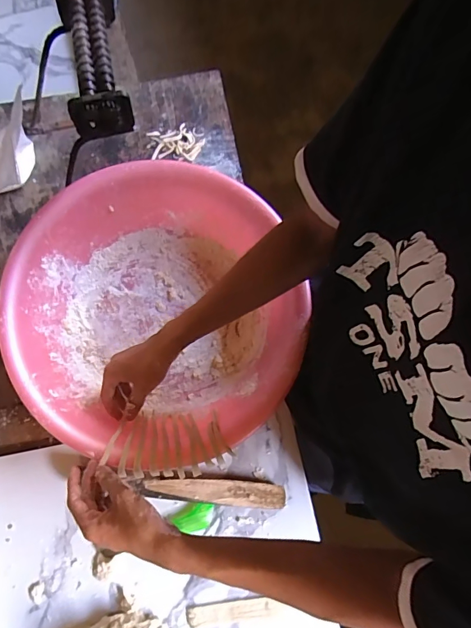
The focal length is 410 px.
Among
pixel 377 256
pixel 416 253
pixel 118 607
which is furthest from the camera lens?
pixel 118 607

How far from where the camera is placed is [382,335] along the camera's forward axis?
1.266 feet

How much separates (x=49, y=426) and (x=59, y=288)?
0.220m

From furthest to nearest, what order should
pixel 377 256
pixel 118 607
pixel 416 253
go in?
pixel 118 607 → pixel 377 256 → pixel 416 253

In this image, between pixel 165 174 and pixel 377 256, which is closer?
pixel 377 256

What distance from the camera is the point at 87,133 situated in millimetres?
505

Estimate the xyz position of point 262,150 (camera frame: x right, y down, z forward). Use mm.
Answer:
(98, -632, 1664)

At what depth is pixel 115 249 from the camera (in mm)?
679

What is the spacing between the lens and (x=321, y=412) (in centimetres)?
53.1

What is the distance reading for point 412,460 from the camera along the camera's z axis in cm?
37.0

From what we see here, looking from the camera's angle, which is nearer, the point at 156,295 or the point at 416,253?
the point at 416,253

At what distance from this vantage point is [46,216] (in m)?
0.564

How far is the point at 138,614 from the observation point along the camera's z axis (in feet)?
1.826

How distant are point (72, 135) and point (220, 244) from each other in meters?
0.350

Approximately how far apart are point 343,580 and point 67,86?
2.066 meters

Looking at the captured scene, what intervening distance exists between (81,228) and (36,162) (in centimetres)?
21.5

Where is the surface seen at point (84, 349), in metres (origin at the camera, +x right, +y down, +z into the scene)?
(-0.242, 0.056, 0.640)

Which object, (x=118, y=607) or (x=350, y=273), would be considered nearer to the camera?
(x=350, y=273)

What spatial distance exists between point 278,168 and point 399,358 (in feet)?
4.689

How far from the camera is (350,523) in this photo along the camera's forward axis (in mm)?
745

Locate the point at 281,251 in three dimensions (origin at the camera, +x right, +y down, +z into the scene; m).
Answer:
(0.052, -0.072, 0.495)

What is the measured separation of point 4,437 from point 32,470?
7.2 centimetres

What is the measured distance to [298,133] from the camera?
5.530ft
